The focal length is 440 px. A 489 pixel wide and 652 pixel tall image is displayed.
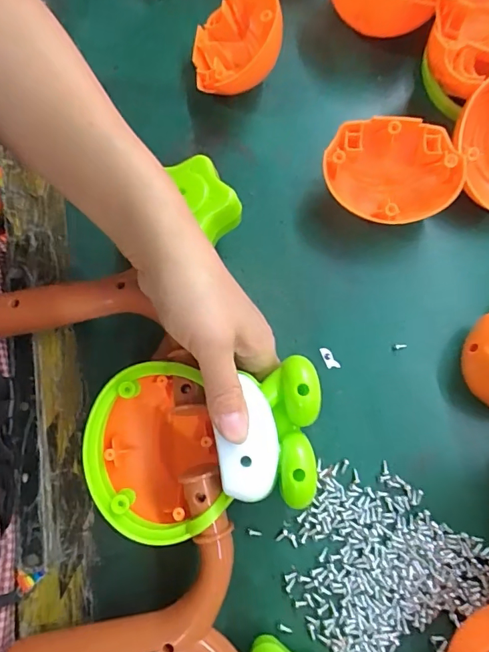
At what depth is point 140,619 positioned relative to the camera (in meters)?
0.25

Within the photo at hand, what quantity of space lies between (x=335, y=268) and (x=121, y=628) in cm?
26.2

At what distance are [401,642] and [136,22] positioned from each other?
0.51 meters

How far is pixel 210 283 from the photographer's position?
8.87 inches

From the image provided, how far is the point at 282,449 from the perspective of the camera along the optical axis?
0.800 ft

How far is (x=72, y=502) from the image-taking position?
0.941ft

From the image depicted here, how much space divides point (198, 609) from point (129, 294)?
0.604ft

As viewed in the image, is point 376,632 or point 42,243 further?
point 42,243

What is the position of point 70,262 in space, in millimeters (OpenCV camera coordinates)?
(-128, -47, 326)

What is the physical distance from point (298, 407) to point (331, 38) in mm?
324

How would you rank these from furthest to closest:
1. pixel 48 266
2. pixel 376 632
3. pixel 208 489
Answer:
pixel 48 266 → pixel 376 632 → pixel 208 489

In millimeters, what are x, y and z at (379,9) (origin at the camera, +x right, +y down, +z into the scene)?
(102, -239, 335)

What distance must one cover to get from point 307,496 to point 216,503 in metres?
0.05

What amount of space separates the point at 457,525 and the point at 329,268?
0.620 ft

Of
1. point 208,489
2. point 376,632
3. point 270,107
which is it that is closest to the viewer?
point 208,489

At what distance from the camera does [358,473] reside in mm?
290

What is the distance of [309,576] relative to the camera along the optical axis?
0.903ft

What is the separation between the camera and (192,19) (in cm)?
37.6

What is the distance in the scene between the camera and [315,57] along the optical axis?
1.256ft

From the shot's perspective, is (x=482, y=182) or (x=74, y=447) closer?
(x=74, y=447)

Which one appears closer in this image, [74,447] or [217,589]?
[217,589]

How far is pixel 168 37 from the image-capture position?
37.0cm

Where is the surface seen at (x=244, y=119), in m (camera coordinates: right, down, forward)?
(0.000, -0.167, 0.358)
